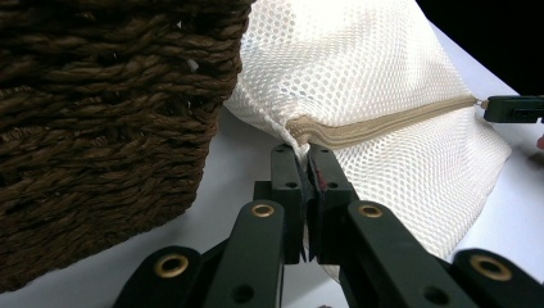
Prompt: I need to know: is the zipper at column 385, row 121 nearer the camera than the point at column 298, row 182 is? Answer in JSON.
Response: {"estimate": false}

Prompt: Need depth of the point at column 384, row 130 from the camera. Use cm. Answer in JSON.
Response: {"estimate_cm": 17.0}

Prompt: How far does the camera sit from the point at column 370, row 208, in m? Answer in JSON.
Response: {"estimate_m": 0.070}

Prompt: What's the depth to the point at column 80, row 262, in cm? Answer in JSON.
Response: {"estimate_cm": 11.0}

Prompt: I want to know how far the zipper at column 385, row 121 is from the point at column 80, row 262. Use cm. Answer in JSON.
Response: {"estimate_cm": 17.1}

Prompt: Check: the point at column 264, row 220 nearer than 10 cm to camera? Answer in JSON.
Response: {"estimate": true}

